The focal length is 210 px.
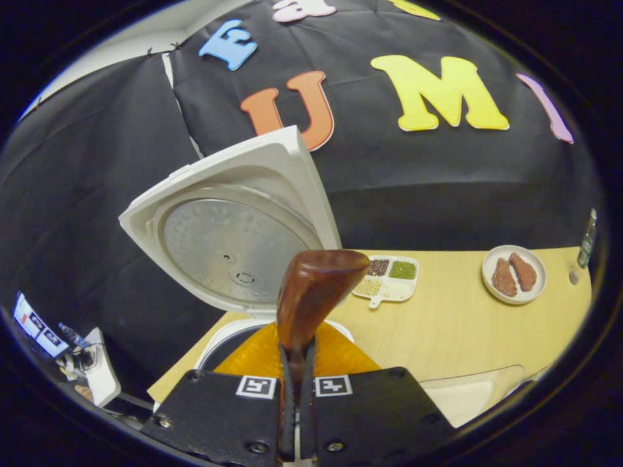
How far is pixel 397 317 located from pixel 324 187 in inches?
19.19

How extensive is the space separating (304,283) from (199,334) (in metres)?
1.239

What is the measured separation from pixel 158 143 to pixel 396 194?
89.0 centimetres

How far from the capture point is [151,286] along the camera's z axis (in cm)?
76.1

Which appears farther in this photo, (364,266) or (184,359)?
(184,359)

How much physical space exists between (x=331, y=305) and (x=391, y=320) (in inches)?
14.87

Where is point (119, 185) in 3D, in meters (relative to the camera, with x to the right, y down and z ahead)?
(-0.883, -0.263, 0.629)

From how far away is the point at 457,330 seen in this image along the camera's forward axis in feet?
0.958

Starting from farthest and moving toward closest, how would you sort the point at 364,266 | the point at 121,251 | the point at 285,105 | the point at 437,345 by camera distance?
the point at 121,251, the point at 285,105, the point at 437,345, the point at 364,266

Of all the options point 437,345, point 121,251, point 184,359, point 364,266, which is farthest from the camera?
point 121,251

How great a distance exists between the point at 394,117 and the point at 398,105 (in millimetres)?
46

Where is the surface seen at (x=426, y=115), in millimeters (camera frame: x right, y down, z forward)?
(329, -373, 425)

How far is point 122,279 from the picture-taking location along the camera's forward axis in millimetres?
631

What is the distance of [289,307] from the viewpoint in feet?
0.286

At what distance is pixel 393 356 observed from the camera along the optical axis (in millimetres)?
301

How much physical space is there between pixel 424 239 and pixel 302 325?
2.107 feet

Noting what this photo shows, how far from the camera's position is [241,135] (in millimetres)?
629

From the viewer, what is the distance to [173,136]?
1.894ft

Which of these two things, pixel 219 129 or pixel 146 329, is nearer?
pixel 219 129

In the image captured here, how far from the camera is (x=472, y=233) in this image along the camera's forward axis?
517 millimetres

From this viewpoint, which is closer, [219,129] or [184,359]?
[184,359]

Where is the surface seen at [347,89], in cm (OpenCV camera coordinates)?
(11.9, -48.0, 46.9)

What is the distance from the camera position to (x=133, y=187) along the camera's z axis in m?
0.648
